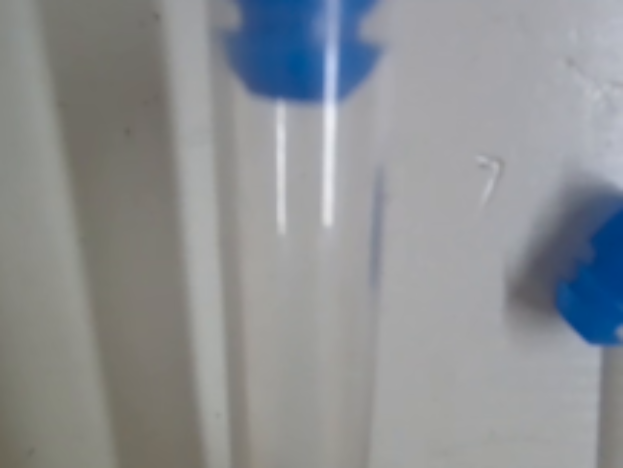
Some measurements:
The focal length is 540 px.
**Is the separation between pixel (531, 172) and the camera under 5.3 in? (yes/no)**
yes

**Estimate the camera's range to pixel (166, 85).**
3.5 in

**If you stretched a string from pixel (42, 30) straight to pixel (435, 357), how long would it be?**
3.3 in

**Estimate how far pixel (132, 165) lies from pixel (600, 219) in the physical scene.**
3.1 in

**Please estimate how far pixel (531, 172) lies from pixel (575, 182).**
0.3 in

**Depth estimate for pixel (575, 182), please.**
3.5 in

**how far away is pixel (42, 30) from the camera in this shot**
3.4 in

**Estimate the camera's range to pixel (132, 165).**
3.6 in

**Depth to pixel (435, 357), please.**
3.8 in

